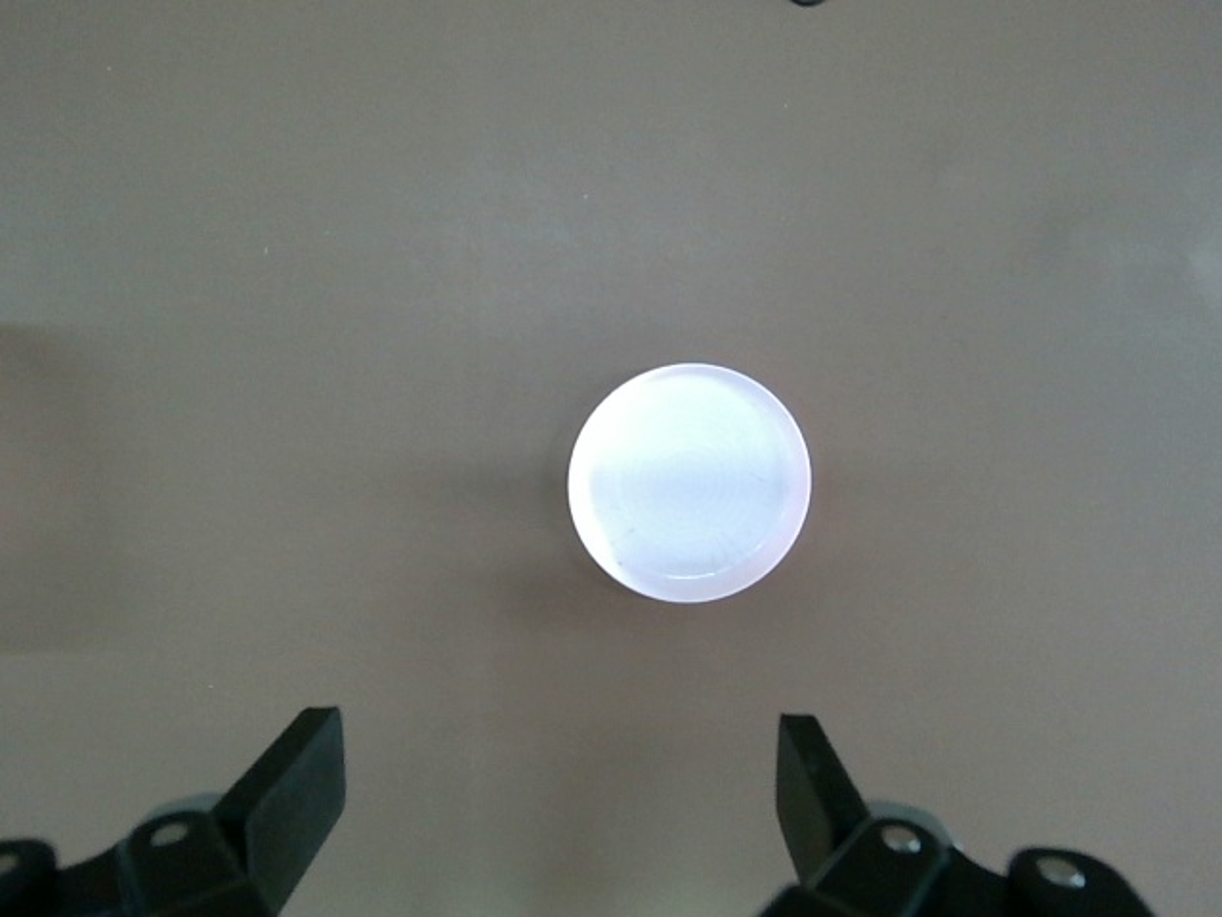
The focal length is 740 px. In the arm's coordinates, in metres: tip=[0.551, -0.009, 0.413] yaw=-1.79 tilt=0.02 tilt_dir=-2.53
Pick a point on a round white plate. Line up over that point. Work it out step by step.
Round white plate: pixel (690, 469)
Going straight down, the gripper lands at: (588, 471)
Error right in the image ≈ 0.079 m
Error up in the image ≈ 0.000 m
Image right, in the arm's axes = (cos(yaw), sin(yaw)) = (cos(-1.79), sin(-1.79)) = (-0.217, -0.976)
Image up, in the arm's axes = (-sin(yaw), cos(yaw)) = (0.976, -0.217)
Move = error right × image right + error up × image up = 0.079 × (-0.217, -0.976) + 0.000 × (0.976, -0.217) = (-0.017, -0.077) m
Target = tip + move = (0.551, -0.009) + (-0.017, -0.077) = (0.534, -0.086) m
Length of the move = √((-0.017)² + (-0.077)²) = 0.079 m
Lined up before moving (within 0.02 m)? 0.079 ≥ 0.02, so no
